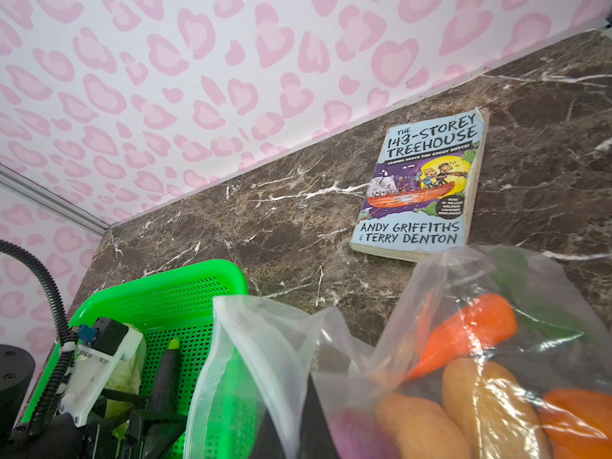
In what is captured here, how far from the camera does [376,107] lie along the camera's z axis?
492mm

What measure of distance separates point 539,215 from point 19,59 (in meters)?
0.803

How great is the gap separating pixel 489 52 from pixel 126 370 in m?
0.728

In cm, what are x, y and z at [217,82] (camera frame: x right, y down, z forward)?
(-16.2, -24.9, 45.8)

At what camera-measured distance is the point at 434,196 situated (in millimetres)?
319

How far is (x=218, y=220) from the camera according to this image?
531mm

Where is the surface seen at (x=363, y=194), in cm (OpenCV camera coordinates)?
(8.7, -5.0, 40.2)

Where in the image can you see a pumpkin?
[599,417]

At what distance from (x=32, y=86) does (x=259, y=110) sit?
16.77 inches

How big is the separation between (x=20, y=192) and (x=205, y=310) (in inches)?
25.99

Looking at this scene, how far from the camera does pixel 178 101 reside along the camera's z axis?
1.587 feet

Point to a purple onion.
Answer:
(357,437)

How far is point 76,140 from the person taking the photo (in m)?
0.546

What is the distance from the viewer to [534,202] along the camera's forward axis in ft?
0.978

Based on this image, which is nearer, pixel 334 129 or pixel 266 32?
pixel 266 32

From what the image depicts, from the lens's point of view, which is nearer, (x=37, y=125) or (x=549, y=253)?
(x=549, y=253)

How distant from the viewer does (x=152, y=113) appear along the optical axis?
0.503 metres

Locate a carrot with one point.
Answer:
[464,337]

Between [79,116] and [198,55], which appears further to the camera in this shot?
[79,116]

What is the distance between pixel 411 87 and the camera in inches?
18.42
